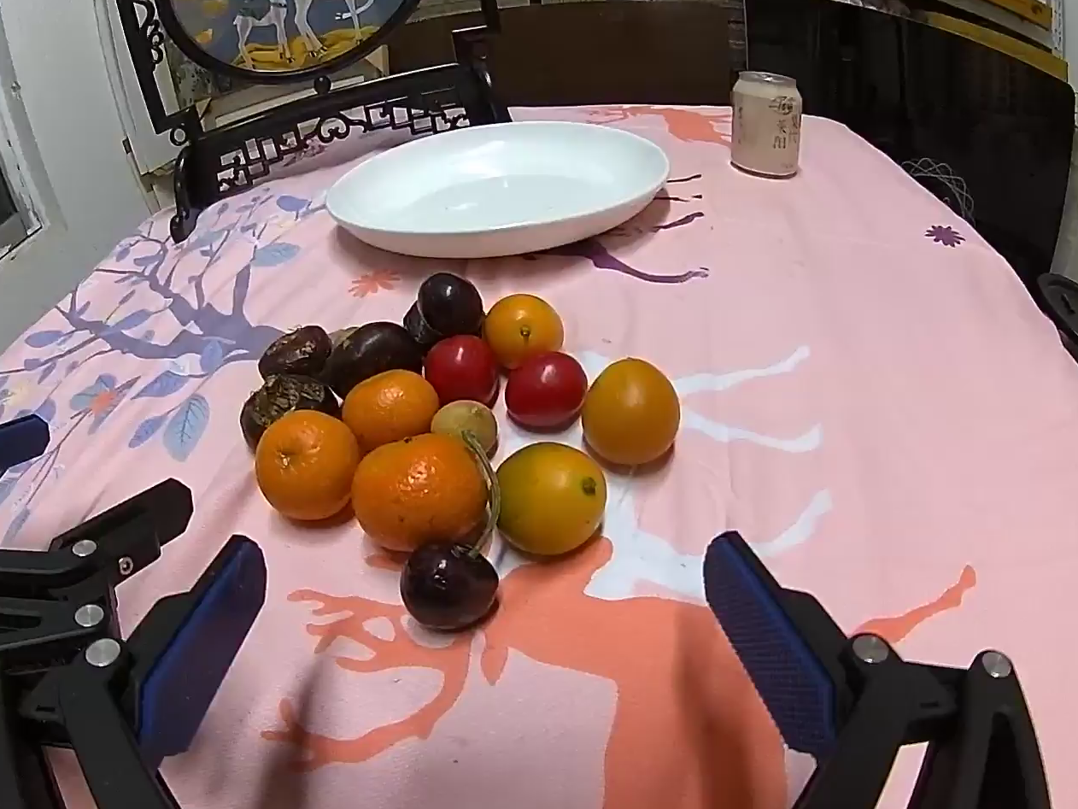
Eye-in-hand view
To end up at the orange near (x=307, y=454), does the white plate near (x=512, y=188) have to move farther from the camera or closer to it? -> Closer
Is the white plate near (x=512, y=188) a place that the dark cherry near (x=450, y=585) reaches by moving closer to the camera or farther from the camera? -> Farther
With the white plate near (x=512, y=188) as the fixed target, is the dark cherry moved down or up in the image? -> Up
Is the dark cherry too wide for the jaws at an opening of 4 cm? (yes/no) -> No
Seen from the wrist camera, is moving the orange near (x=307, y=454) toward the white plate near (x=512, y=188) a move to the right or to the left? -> Right
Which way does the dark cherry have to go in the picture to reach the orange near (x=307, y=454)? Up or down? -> Up
